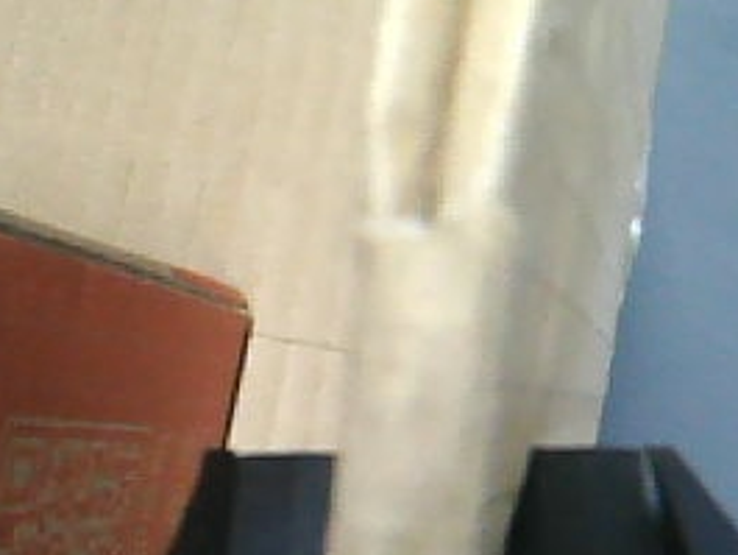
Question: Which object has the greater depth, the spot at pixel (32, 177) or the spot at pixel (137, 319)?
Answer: The spot at pixel (32, 177).

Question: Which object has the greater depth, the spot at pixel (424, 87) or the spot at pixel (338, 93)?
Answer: The spot at pixel (338, 93).

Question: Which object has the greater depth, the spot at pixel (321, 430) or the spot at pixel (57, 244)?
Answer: The spot at pixel (321, 430).

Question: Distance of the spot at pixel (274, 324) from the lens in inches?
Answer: 10.8 inches.

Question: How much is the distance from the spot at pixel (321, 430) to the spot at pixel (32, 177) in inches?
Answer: 3.2 inches.

